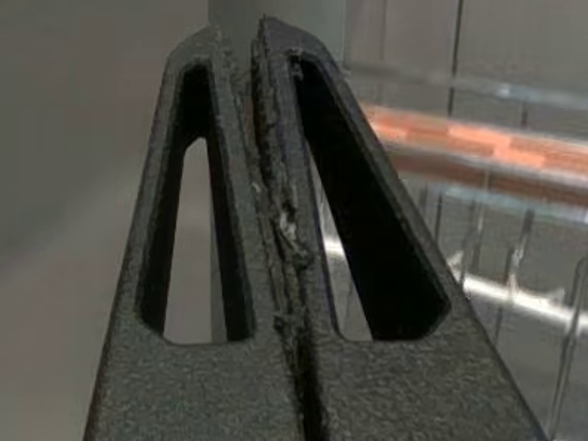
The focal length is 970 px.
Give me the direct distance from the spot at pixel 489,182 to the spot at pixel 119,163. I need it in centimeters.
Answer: 29.8cm.
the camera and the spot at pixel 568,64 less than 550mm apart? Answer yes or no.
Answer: No.
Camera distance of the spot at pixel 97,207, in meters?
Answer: 0.433m.
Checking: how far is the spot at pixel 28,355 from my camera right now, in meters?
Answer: 0.408m.
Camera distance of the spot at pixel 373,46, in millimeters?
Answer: 851mm.
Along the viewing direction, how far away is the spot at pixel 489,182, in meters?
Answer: 0.657m.
